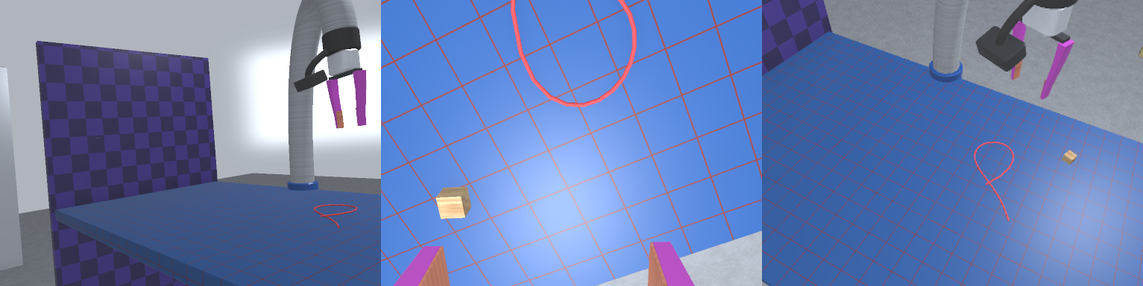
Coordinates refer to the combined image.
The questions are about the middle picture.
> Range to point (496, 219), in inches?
12.2 in
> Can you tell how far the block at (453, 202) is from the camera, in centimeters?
28.5 cm
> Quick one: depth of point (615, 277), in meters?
0.326 m
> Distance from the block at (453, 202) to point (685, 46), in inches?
8.3 in
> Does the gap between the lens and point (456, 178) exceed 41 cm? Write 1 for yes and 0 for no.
0
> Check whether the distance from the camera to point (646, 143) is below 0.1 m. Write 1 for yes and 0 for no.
0
